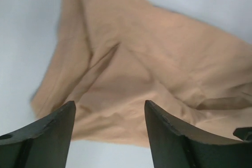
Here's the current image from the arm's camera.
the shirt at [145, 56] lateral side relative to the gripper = Right.
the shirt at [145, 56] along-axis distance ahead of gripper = 4 inches.
